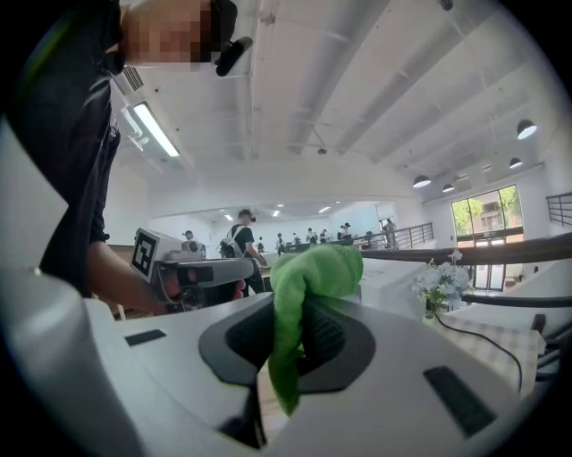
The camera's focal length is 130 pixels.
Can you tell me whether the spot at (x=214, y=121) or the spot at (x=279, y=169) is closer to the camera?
the spot at (x=214, y=121)
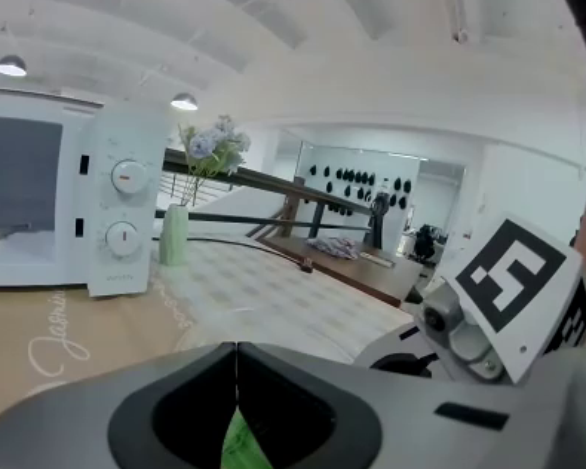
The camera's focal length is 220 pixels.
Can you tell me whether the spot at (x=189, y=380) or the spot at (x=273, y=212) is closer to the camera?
the spot at (x=189, y=380)
